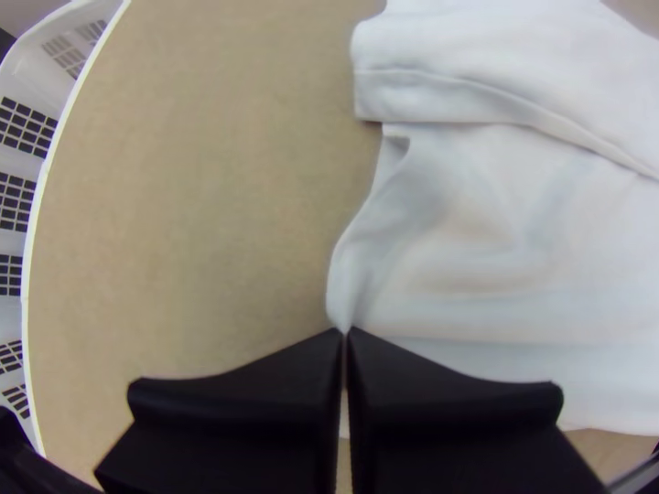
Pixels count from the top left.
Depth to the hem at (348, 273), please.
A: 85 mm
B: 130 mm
B: 130 mm
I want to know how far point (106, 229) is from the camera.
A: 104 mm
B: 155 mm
B: 155 mm
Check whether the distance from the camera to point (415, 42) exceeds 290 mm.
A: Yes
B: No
B: No
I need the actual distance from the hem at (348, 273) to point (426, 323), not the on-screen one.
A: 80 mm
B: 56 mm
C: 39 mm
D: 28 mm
C: 39 mm
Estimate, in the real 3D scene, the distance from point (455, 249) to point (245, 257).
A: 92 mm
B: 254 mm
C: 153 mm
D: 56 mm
A: 92 mm
